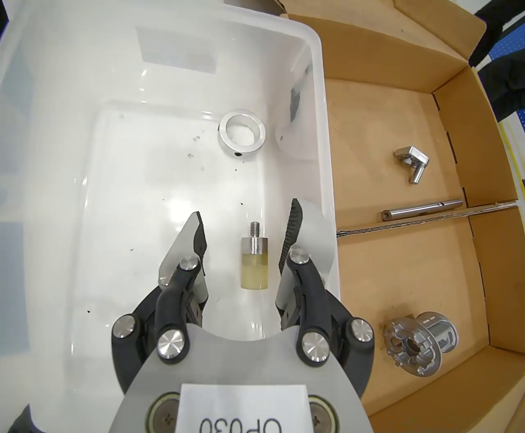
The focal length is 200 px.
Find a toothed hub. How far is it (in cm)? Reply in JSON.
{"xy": [421, 342], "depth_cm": 17.5}
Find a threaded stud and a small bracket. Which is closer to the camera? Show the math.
Threaded stud: at (254, 263), depth ~ 17.3 cm
Small bracket: at (413, 161), depth ~ 25.2 cm
Comparison: 17.3 < 25.2
Closer: threaded stud
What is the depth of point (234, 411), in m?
0.046
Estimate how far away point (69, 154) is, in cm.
15.9
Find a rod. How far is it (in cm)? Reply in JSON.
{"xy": [421, 208], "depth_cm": 24.6}
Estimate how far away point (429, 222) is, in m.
0.261
